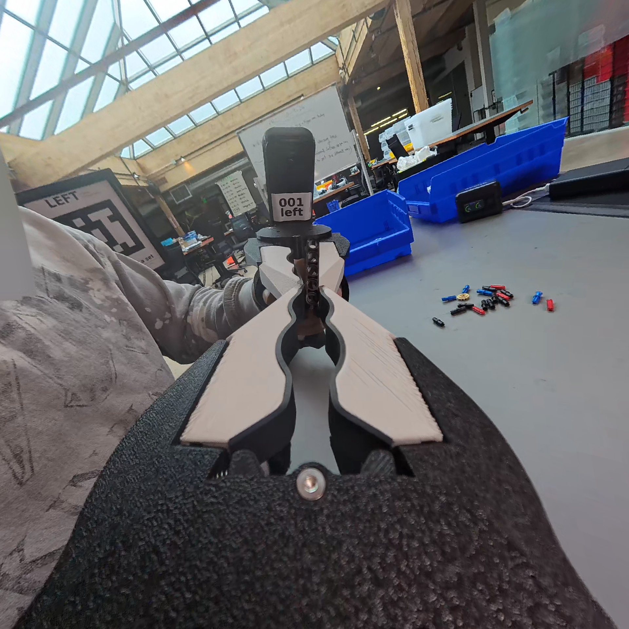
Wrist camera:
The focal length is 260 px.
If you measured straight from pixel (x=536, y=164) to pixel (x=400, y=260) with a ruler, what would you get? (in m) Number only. 0.374
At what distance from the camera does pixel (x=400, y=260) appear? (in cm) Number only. 51.0
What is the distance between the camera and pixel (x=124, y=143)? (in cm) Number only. 466.3
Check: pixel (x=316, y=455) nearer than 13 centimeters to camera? No.
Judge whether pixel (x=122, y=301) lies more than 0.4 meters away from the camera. No.
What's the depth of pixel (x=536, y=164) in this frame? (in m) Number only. 0.559
